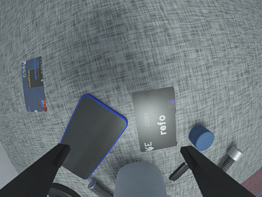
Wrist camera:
**Could you figure out which of the cylinder at (201, 137) and the phone at (91, 135) is farther away? Use a full sentence.**
For the cylinder at (201, 137) versus the phone at (91, 135), the deeper object is the phone.

**Check whether the bolt at (101, 192) lies at a greater depth than the mug at (141, 189).**
Yes

**Tell me which of the point at (154, 63) and the point at (226, 156) sits nearer to the lens. Use a full sentence.**
Between the point at (154, 63) and the point at (226, 156), the one more in the foreground is the point at (154, 63).

**From this vantage point, how far off is the USB stick at (178, 172)? Use a full sentence.**
Along the camera's viewing axis, the USB stick at (178, 172) is 16.2 cm out.

**I'd like the distance from the camera to the point at (235, 134). Use a full sentence.**
Seen from the camera, the point at (235, 134) lies at a depth of 15.8 cm.

**Distance from camera to the card at (156, 118): does it exceed 7 cm?**
Yes

